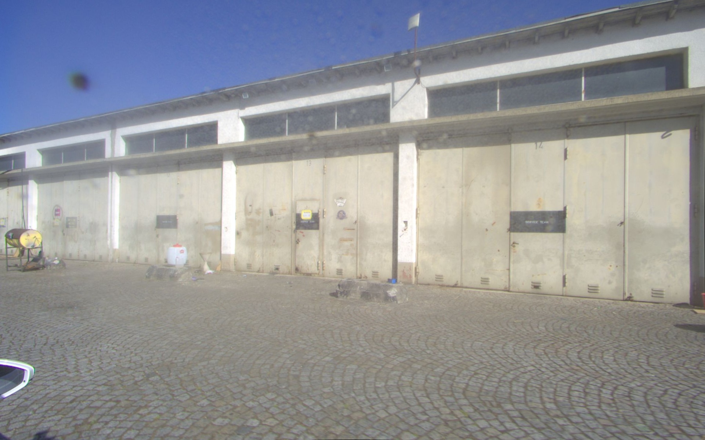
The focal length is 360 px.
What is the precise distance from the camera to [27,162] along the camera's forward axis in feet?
56.6

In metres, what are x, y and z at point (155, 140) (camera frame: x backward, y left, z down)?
(-13.46, 7.38, -3.10)

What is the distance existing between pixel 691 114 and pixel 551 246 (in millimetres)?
3405

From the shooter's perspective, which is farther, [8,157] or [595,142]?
[8,157]

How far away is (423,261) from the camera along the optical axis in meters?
9.06

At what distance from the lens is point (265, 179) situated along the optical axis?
11.2 meters

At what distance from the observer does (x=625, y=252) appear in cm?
732

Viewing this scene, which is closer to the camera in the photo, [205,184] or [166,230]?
[205,184]

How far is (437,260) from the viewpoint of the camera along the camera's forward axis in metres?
8.91

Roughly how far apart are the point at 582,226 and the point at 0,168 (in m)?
25.8

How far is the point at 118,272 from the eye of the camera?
11410 millimetres

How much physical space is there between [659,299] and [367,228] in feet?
20.8

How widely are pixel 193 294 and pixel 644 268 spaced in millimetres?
9280

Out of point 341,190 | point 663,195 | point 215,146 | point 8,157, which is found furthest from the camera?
point 8,157

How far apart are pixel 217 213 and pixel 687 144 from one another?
12153 mm

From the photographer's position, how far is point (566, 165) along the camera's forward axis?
7.79m

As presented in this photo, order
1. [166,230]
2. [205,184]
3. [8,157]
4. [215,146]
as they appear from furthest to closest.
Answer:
[8,157]
[166,230]
[205,184]
[215,146]

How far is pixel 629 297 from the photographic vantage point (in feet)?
23.8

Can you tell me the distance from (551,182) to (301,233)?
6567 millimetres

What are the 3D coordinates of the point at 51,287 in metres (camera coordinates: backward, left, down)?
(-8.62, 7.21, 1.40)

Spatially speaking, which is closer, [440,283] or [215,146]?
[440,283]

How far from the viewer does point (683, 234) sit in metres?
6.95

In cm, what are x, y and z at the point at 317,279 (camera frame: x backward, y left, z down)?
(-1021, 101, 144)
